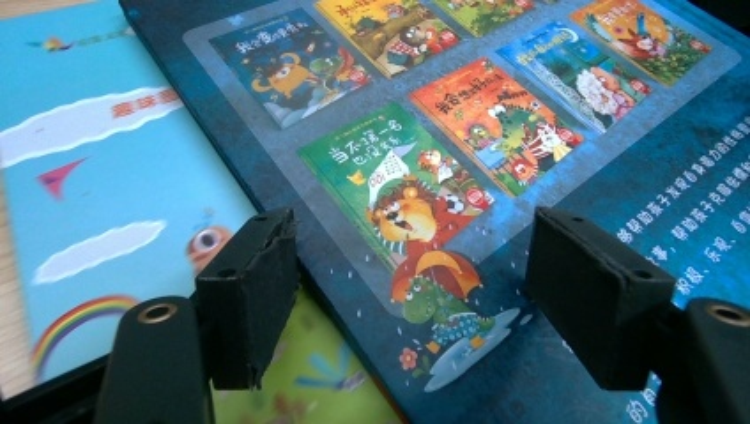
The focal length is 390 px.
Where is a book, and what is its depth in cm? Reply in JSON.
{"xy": [596, 87], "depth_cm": 14.6}
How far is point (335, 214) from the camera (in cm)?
10.0
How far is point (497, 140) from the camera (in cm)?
12.2
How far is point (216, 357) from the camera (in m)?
0.064
